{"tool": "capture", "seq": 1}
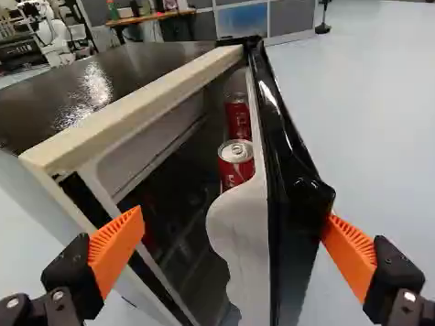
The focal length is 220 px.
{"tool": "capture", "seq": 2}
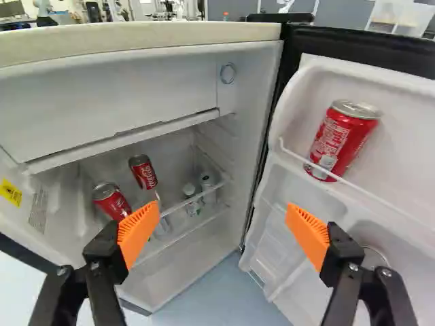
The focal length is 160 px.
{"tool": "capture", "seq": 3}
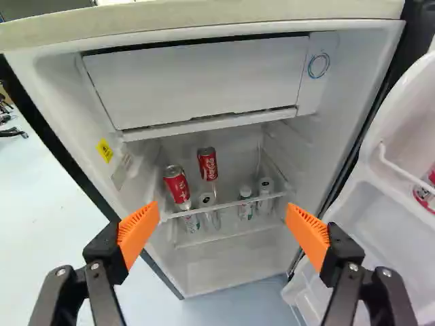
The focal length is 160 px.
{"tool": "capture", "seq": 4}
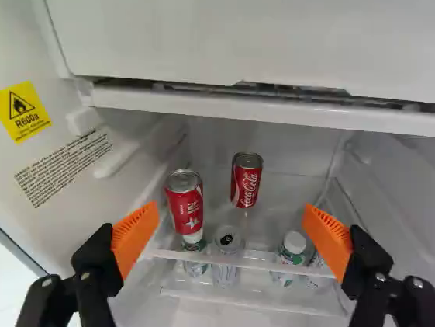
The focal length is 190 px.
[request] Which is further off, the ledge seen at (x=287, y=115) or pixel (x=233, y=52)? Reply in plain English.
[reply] The ledge seen at (x=287, y=115) is further away.
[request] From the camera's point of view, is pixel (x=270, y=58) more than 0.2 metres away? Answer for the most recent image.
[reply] no
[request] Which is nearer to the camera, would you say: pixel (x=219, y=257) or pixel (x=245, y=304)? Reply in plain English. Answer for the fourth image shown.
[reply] Pixel (x=219, y=257) is nearer.
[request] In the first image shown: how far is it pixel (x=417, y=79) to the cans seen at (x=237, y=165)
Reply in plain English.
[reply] ~2.50 metres
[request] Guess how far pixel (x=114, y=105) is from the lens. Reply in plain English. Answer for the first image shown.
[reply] I'd say 0.29 metres.
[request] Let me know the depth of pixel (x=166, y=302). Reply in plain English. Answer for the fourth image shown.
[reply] Its depth is about 0.44 metres.
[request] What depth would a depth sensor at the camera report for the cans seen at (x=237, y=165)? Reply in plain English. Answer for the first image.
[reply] About 0.52 metres.
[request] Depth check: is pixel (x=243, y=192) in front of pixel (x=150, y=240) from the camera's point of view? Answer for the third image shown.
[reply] no
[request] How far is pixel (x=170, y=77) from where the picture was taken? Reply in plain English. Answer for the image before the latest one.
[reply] 0.24 metres from the camera.
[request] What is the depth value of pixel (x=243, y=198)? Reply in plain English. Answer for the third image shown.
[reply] Pixel (x=243, y=198) sits about 0.55 metres away.
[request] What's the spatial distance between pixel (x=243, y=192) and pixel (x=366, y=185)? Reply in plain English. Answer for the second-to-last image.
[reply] The distance is about 0.35 metres.
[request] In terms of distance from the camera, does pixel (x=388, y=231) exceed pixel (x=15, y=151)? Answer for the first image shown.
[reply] yes
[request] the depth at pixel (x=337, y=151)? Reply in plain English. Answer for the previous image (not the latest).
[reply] Looks like 0.30 metres.
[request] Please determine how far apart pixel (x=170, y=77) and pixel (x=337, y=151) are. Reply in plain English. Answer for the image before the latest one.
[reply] About 0.32 metres apart.
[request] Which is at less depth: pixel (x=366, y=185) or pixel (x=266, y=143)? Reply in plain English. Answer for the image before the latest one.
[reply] Pixel (x=366, y=185) is closest.
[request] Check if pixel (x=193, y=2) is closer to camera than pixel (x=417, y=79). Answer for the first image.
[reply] no
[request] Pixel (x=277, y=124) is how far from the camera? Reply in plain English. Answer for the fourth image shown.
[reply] 0.42 metres.
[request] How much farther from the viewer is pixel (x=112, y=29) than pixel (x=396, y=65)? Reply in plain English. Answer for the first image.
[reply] I'd say 0.61 metres.
